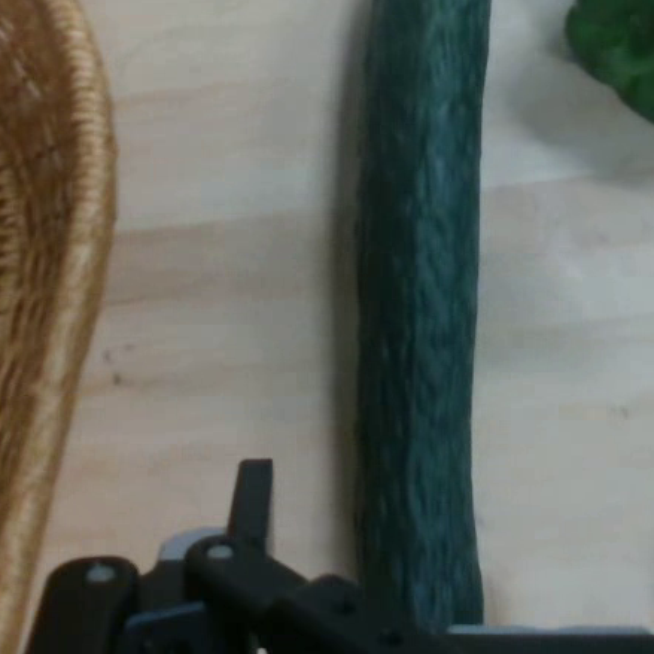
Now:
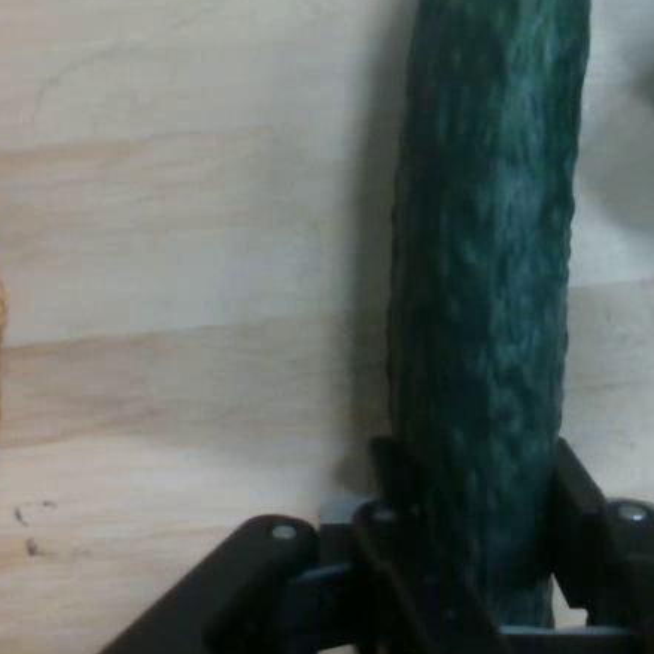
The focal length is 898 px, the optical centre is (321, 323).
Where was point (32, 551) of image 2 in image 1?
[116, 381]
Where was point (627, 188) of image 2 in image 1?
[546, 116]
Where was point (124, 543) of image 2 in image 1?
[185, 374]
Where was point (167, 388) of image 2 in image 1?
[215, 263]
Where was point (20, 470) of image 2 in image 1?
[108, 323]
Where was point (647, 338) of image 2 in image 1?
[565, 221]
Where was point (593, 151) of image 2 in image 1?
[521, 91]
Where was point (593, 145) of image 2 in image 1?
[521, 87]
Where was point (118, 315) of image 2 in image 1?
[179, 212]
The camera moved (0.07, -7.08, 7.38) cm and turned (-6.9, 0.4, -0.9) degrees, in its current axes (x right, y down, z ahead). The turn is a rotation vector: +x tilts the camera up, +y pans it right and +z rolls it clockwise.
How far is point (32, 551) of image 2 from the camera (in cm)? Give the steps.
In image 1: (116, 381)
Lens distortion: small
Corrected for the turn = (116, 381) rotated by (6.9, -0.4, 0.9) degrees = (109, 269)
Disparity in y = 269 − 551 = -282 px
Pixels from centre = 269 − 323 = -54 px
Depth = (focal length × move down − pixels from centre × move ahead) ÷ disparity = (898 × (-7.08) − (-54) × 7.38) ÷ (-282) = (-6357.84 − (-398.52)) ÷ (-282) = -5959.32 ÷ (-282) = 21.1 cm
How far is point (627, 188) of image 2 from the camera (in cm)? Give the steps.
In image 1: (546, 116)
Lens distortion: small
Corrected for the turn = (546, 116) rotated by (6.9, -0.4, 0.9) degrees = (551, 2)
Disparity in y = 2 − 188 = -186 px
Pixels from centre = 2 − 323 = -321 px
Depth = (focal length × move down − pixels from centre × move ahead) ÷ disparity = (898 × (-7.08) − (-321) × 7.38) ÷ (-186) = (-6357.84 − (-2368.98)) ÷ (-186) = -3988.86 ÷ (-186) = 21.4 cm
